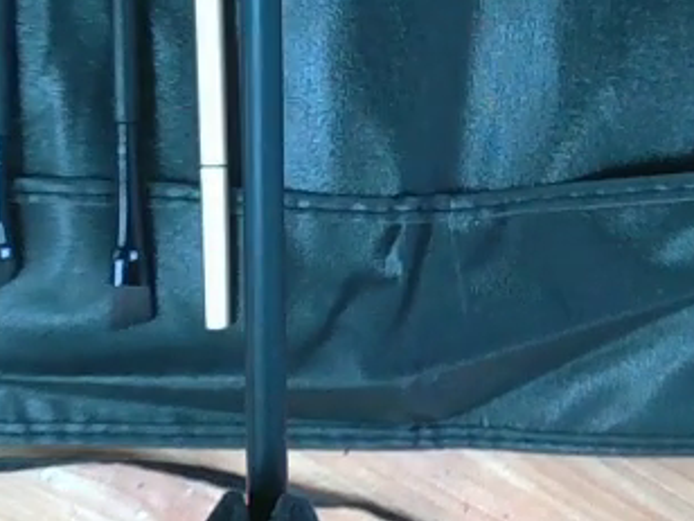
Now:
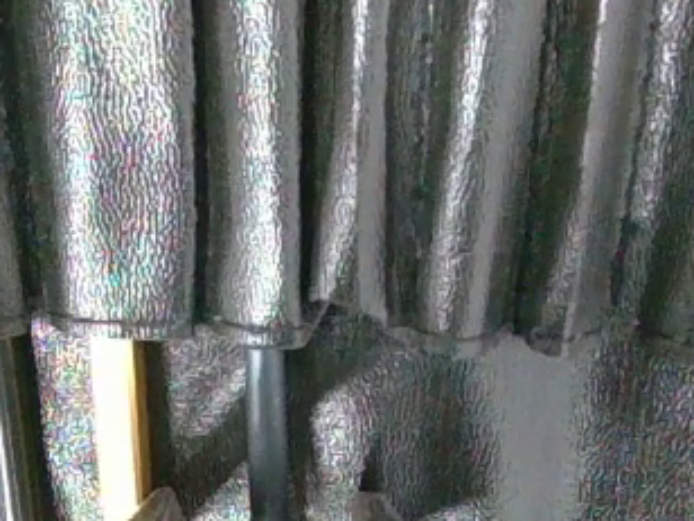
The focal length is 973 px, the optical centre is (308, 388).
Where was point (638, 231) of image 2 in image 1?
out of view
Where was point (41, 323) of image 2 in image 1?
out of view
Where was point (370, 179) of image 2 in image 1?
out of view
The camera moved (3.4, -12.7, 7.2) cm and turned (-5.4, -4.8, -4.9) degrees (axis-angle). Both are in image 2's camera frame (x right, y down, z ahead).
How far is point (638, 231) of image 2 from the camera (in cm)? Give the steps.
In image 1: out of view, so can't triangulate
Depth by eye ≈ 12.2 cm
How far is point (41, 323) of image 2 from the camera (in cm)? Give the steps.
In image 1: out of view, so can't triangulate
Depth by eye ≈ 13.7 cm
